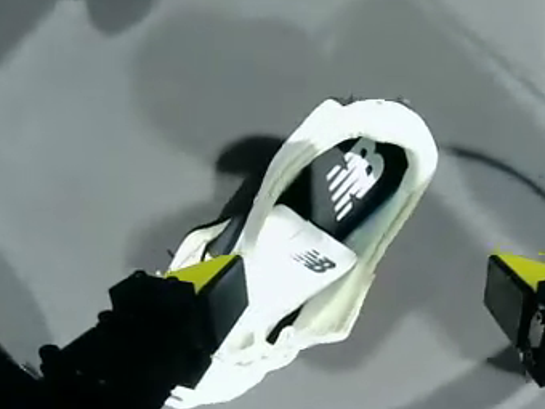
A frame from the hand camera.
What's the camera depth reading for the shoe @ (303, 251) (cm)? Answer: 18.7
For this image, determine the depth of the spot at pixel (412, 374). Use cm. Answer: 30.7
Can you tell how far the spot at pixel (119, 72) is from the camera (cm)? Answer: 25.8
What depth does the camera see the spot at pixel (380, 344) at (cm)? Answer: 29.9
From the camera's viewpoint, is the spot at pixel (492, 388) closer in than the spot at pixel (454, 53)? Answer: no
depth of the spot at pixel (137, 230)
Use cm. Answer: 28.1
distance camera the spot at pixel (146, 249)
Use cm. Answer: 28.4
